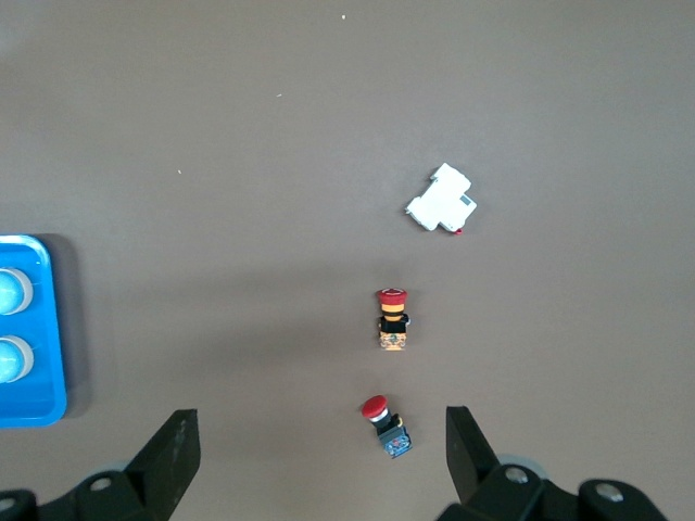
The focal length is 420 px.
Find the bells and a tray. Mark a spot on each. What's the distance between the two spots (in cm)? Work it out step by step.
Bells: pixel (10, 291), depth ~ 54.9 cm
Tray: pixel (33, 402), depth ~ 59.4 cm
Gap in the image plane ~ 16.1 cm
Depth gap = 59.4 - 54.9 = 4.5 cm
Distance = sqrt(gap in the image plane**2 + depth gap**2) = sqrt(16.1**2 + 4.5**2) = 16.7 cm
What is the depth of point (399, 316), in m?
0.55
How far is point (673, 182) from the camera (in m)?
0.55
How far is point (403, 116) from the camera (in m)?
0.55
